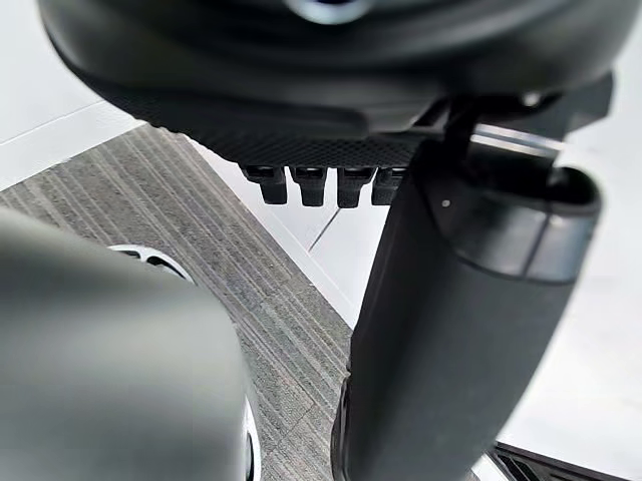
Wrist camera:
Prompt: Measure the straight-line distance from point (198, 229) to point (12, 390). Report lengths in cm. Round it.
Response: 58

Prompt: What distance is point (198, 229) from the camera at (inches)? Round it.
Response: 24

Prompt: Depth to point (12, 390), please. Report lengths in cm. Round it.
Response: 7

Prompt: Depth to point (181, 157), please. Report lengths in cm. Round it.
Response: 65

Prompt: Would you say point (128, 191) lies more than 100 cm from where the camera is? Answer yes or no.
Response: No

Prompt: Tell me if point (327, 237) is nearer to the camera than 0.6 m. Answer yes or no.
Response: Yes

